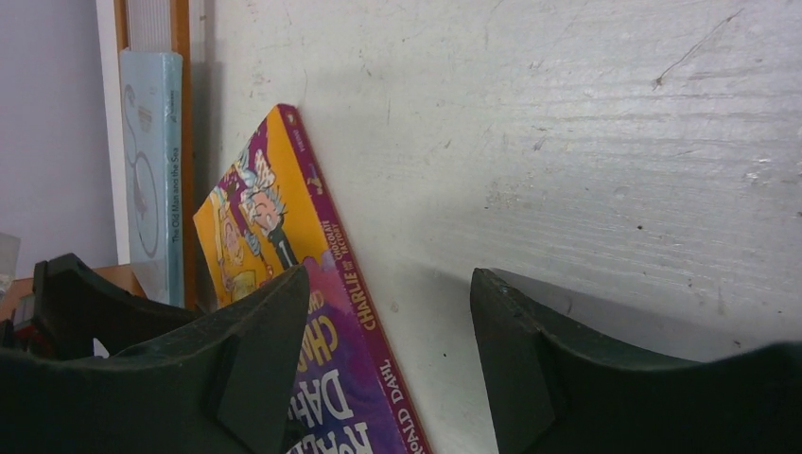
[request] Is the light-blue book located at x=148, y=68 leftwards compared to the claw? Yes or no?
[reply] Yes
[request] Would the gripper have to move left or right to meet the Roald Dahl book located at x=269, y=227?
[reply] In the photo, the Roald Dahl book located at x=269, y=227 is found to the left of the gripper.
[request] Distance of the Roald Dahl book located at x=269, y=227 from the lens? Report lengths in centimeters.
[reply] The Roald Dahl book located at x=269, y=227 sits 23.5 centimetres from the camera.
